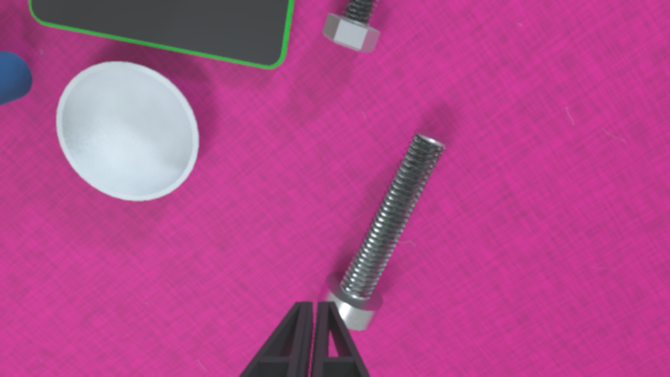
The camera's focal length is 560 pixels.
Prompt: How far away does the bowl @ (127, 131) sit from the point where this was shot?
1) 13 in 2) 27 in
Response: 1

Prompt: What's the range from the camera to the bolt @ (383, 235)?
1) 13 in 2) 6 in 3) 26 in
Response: 1

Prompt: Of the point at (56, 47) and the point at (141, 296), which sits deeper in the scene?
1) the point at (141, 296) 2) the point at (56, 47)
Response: 1

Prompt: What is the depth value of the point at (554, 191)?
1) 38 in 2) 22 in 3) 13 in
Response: 3

